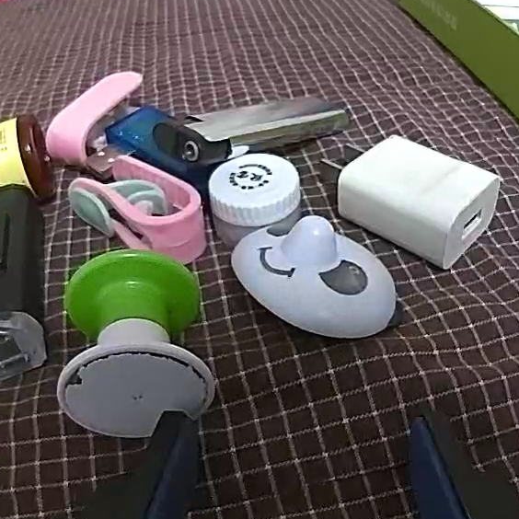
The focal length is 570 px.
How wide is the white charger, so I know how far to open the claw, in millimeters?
I'd put it at 45 mm.
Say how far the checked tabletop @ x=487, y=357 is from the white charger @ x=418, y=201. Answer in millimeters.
Estimated: 46 mm.
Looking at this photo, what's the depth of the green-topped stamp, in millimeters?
Somewhere near 106 mm.
